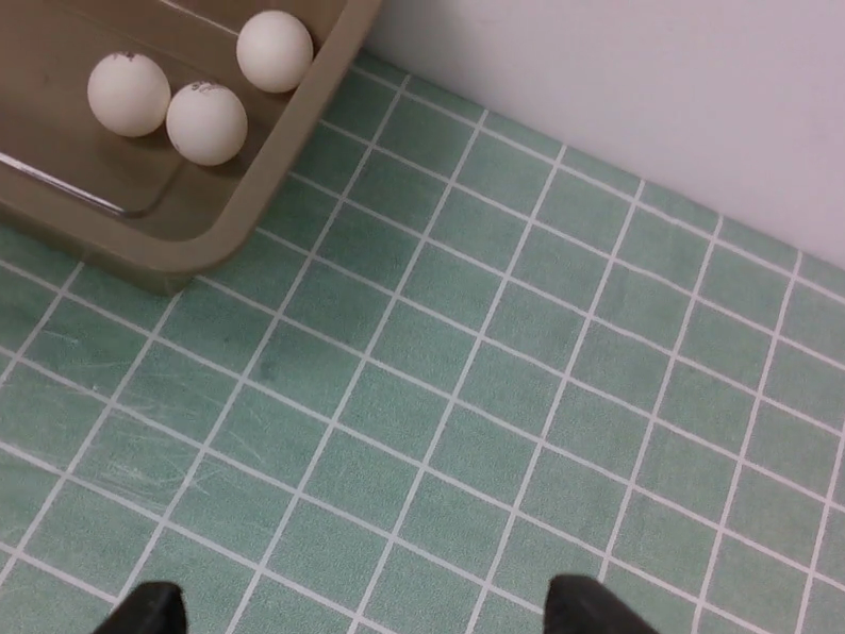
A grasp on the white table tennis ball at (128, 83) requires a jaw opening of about 39 millimeters.
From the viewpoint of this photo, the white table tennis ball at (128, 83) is 463 millimeters away.
